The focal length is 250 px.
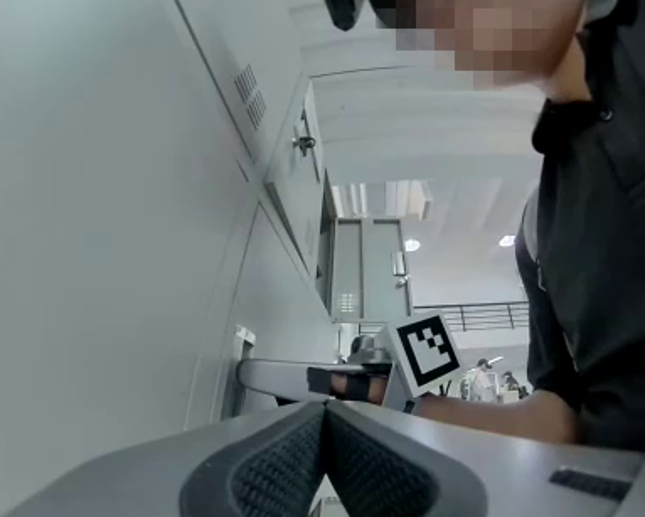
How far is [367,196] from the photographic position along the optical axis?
15.159 ft

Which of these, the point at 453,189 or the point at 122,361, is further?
the point at 453,189

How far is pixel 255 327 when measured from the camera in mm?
276

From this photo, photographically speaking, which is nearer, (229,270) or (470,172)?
(229,270)

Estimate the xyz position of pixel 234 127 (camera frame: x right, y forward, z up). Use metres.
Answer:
(-0.092, 0.251, 0.141)

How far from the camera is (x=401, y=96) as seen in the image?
4.967ft

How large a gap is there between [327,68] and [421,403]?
1.78 m

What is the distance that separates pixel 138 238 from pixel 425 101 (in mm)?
1905

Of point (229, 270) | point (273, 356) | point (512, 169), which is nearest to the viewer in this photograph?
point (229, 270)

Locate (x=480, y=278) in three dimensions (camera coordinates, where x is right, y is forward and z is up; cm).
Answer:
(351.7, 510.7, -39.2)

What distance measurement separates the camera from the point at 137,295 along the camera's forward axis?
0.13m

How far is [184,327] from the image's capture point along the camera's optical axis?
0.546 feet

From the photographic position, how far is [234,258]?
24.7 cm

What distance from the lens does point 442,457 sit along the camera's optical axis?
5.5 cm

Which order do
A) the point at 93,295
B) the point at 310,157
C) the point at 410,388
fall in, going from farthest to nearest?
the point at 310,157, the point at 410,388, the point at 93,295

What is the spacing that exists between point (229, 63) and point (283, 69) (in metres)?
0.21

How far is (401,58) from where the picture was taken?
51.27 inches

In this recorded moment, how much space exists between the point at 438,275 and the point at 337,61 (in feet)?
16.44

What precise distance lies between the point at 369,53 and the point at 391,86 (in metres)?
0.26

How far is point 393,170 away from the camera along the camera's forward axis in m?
1.72

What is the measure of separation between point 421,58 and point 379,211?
3680mm

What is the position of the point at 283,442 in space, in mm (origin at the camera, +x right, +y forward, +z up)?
(-13, 71, -61)

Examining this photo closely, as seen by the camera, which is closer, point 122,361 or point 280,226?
point 122,361
